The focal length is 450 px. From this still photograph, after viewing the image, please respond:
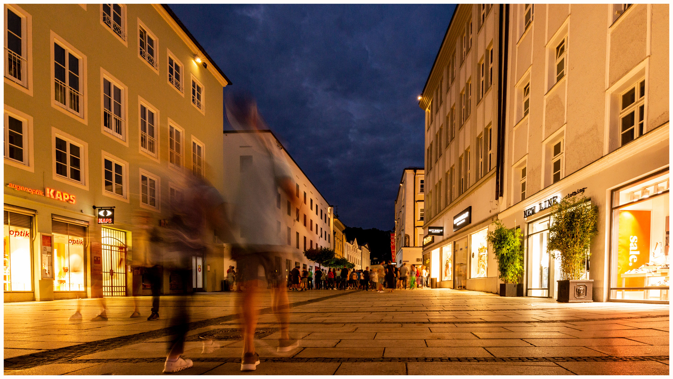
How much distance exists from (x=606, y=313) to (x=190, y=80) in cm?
2345

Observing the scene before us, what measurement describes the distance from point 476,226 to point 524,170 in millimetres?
5273

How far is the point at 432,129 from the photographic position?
36.8 metres

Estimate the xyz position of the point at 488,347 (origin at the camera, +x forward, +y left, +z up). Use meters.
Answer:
(4.40, -1.48, -1.54)

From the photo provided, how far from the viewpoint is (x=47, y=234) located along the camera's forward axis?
1466cm

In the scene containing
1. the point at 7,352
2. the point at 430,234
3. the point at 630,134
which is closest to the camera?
the point at 7,352

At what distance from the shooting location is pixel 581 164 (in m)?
12.5

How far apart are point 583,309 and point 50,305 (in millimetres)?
12955

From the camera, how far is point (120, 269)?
1941 centimetres

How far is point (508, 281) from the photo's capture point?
16406mm

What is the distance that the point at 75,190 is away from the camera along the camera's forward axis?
52.6ft

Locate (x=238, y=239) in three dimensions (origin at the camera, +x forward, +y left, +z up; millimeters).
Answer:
(3594, 782, -396)

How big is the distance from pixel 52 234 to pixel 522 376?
52.2ft

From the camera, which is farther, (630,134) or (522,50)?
(522,50)

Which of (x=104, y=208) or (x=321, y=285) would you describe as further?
(x=321, y=285)

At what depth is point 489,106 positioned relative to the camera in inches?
825

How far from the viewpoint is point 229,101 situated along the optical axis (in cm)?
337

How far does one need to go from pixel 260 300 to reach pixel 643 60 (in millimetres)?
10303

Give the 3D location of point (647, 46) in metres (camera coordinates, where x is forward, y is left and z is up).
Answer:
(9.66, -6.69, 3.06)

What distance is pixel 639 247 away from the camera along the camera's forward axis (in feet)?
35.0

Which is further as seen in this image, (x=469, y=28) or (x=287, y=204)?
(x=469, y=28)

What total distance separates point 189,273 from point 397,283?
3120cm

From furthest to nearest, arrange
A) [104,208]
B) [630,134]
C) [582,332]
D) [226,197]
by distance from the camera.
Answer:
[104,208]
[630,134]
[582,332]
[226,197]
